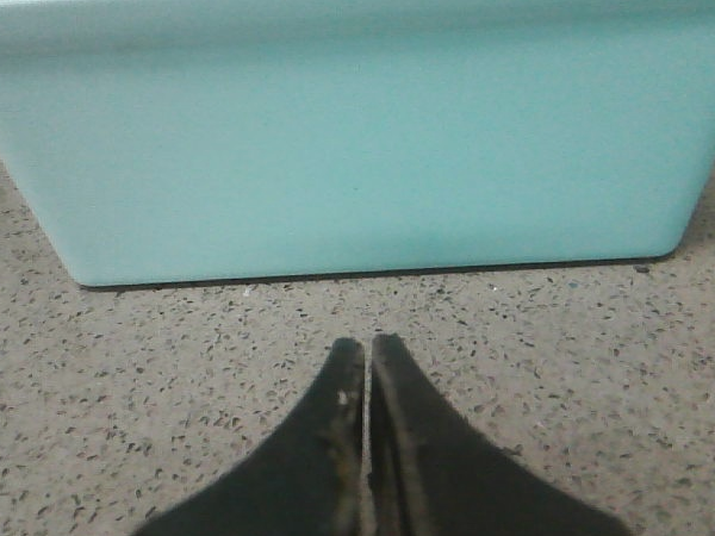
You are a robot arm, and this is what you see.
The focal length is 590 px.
Q: What is the distance between the camera and point (x=317, y=361)?
A: Roughly 7.3 inches from the viewpoint.
Q: Which of point (x=547, y=280) or point (x=507, y=36) is the shorter distance from the camera?
A: Point (x=507, y=36) is nearer.
Q: Point (x=392, y=176) is how far from the camera?
A: About 7.2 inches from the camera.
Q: Guess how far point (x=367, y=1) is from the lens.
A: About 5.8 inches.
Q: How far from the camera would you say point (x=58, y=471) is?
A: It's about 6.3 inches away.
Q: Check whether the distance from the camera to point (x=632, y=379) is below 3.6 inches. Yes or no?
A: No
Q: What's the straight distance from point (x=547, y=280) over to point (x=317, y=361)?
A: approx 3.4 inches
